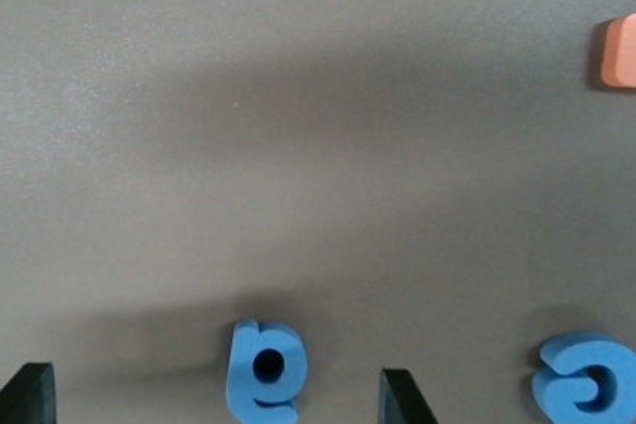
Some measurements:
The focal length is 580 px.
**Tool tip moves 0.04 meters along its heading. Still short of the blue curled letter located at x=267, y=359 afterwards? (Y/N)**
N

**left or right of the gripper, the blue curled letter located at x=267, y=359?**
Right

